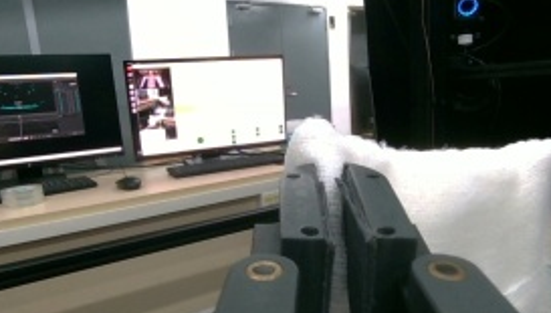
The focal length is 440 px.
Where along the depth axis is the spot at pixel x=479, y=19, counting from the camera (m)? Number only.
1.296
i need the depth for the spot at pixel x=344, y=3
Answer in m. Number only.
5.764
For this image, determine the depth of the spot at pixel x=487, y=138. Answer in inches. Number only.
53.6
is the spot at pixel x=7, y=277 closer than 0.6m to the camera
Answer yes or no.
No.
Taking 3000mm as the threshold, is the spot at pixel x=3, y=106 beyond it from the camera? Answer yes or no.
No.
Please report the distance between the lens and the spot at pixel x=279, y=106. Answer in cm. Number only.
180.3
